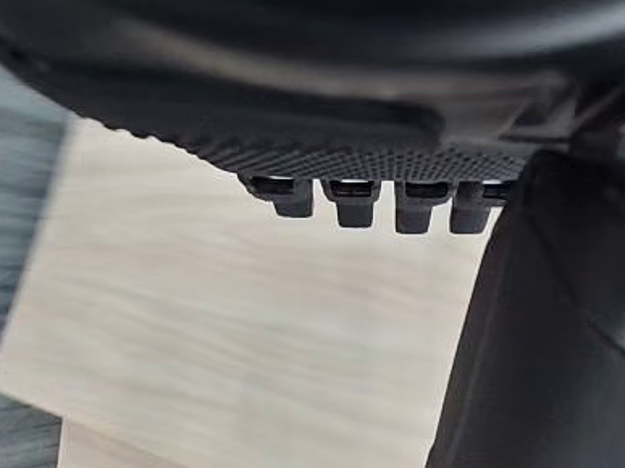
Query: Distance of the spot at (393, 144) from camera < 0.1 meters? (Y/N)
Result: Y
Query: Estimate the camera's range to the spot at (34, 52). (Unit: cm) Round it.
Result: It's 6 centimeters away.
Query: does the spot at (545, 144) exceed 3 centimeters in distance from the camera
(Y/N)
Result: Y
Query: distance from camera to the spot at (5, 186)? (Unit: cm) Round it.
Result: Depth: 68 centimeters.
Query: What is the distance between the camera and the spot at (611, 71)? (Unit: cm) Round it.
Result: Around 5 centimeters.
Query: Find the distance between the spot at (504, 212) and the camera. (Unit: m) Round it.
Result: Roughly 0.06 meters.
